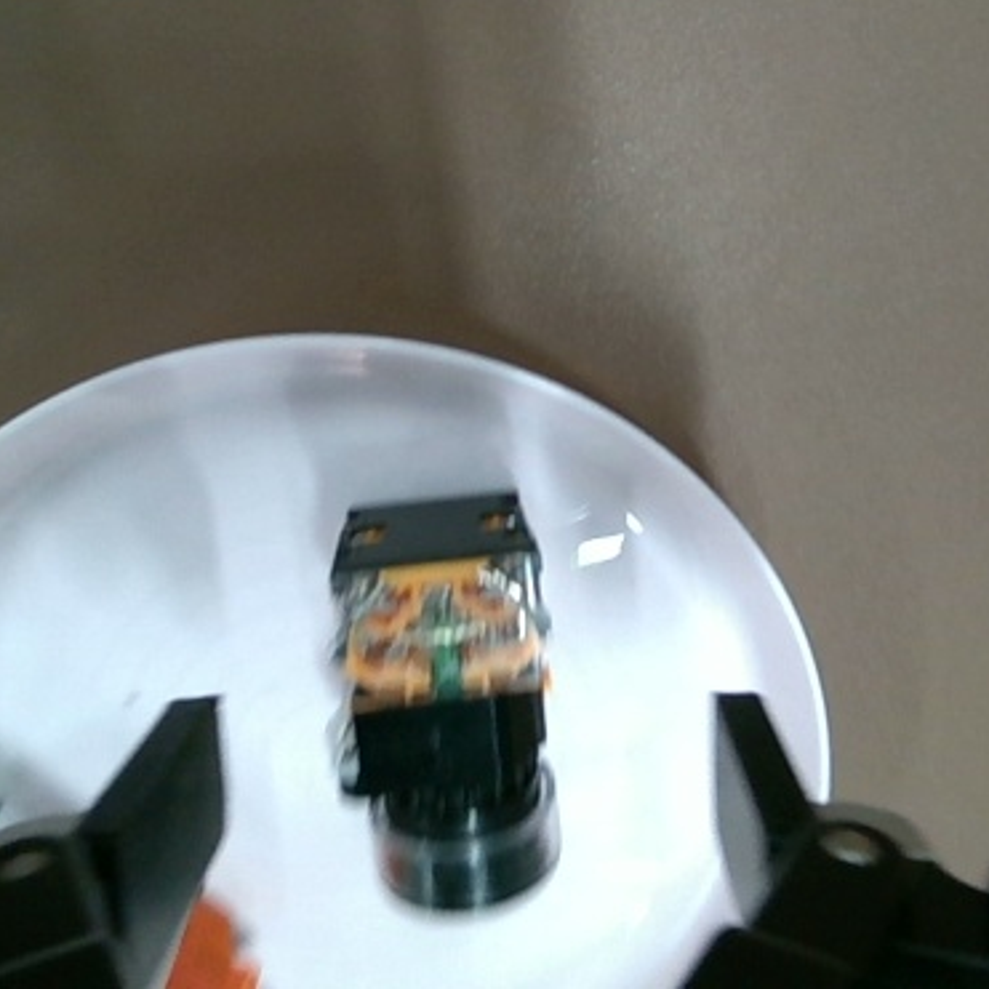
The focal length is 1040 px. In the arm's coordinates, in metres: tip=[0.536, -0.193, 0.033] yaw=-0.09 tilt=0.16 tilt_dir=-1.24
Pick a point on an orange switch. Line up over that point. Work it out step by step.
Orange switch: at (443, 683)
Going straight down, the gripper lands at: (465, 713)
Error right in the picture ≈ -0.003 m
Error up in the picture ≈ 0.005 m
Picture right, in the arm's axes = (cos(yaw), sin(yaw)) = (cos(-0.09), sin(-0.09)) = (0.996, -0.090)
Picture up, in the arm's axes = (-sin(yaw), cos(yaw)) = (0.090, 0.996)
Move = error right × picture right + error up × picture up = -0.003 × (0.996, -0.090) + 0.005 × (0.090, 0.996) = (-0.003, 0.005) m
New position = tip + move = (0.536, -0.193) + (-0.003, 0.005) = (0.533, -0.188) m
Distance to move = √((-0.003)² + 0.005²) = 0.006 m
Lined up before moving (within 0.02 m)? 0.006 < 0.02, so yes
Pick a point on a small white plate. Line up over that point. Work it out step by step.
Small white plate: at (25, 510)
Going straight down, the gripper lands at: (465, 713)
Error right in the picture ≈ -0.076 m
Error up in the picture ≈ 0.028 m
Picture right, in the arm's axes = (cos(yaw), sin(yaw)) = (cos(-0.09), sin(-0.09)) = (0.996, -0.090)
Picture up, in the arm's axes = (-sin(yaw), cos(yaw)) = (0.090, 0.996)
Move = error right × picture right + error up × picture up = -0.076 × (0.996, -0.090) + 0.028 × (0.090, 0.996) = (-0.073, 0.035) m
New position = tip + move = (0.536, -0.193) + (-0.073, 0.035) = (0.463, -0.158) m
Distance to move = √((-0.073)² + 0.035²) = 0.081 m
Lined up before moving (within 0.02 m)? 0.081 ≥ 0.02, so no
